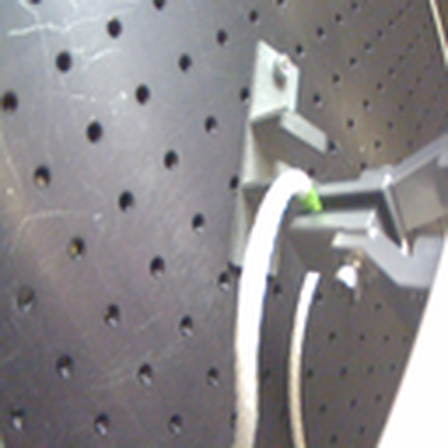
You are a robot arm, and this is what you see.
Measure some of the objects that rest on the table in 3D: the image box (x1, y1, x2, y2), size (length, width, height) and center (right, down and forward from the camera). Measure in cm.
gray metal bracket: [231, 42, 326, 266], [8.5, 3.0, 2.8], [2.7, -2.5, 17.0] cm

